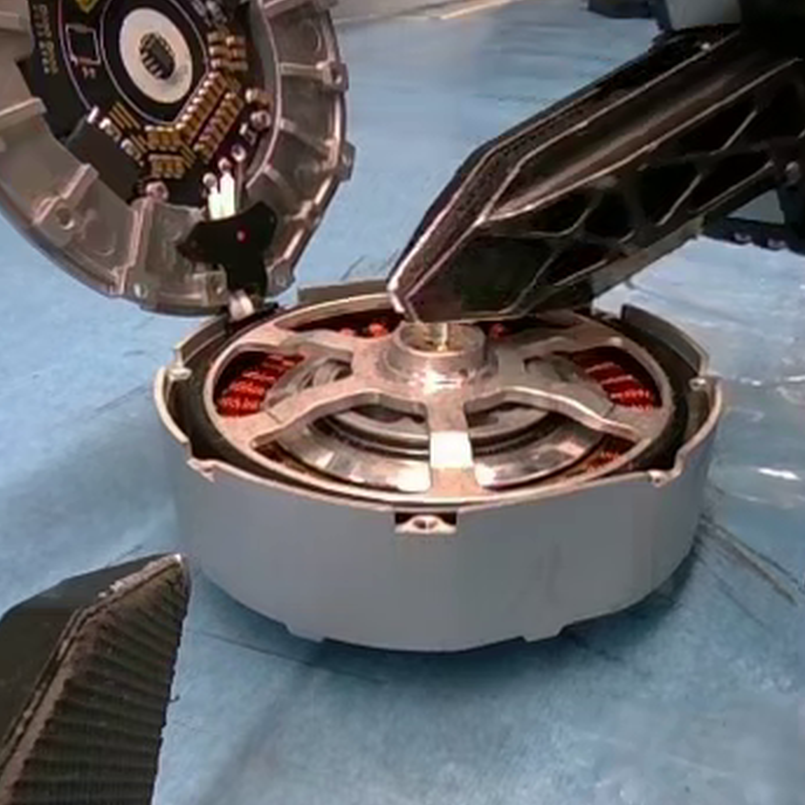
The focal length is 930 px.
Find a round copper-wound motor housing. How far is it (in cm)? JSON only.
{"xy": [394, 485], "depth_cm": 13.4}
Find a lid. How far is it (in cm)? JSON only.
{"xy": [139, 99], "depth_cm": 15.8}
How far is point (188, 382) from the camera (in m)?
0.154
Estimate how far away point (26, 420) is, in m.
0.213
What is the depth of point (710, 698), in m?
0.137
